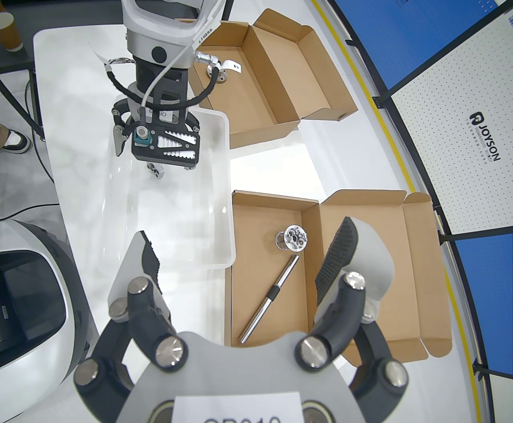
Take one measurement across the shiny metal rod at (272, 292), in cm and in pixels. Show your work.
Real size ≈ 21.4 cm
Endpoints: (240, 341), (297, 255)
Apparent size = √((297 - 240)² + (341 - 255)²) = 103 px
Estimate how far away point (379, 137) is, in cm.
169.8
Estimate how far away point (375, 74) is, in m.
1.75
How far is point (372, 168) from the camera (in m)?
1.56
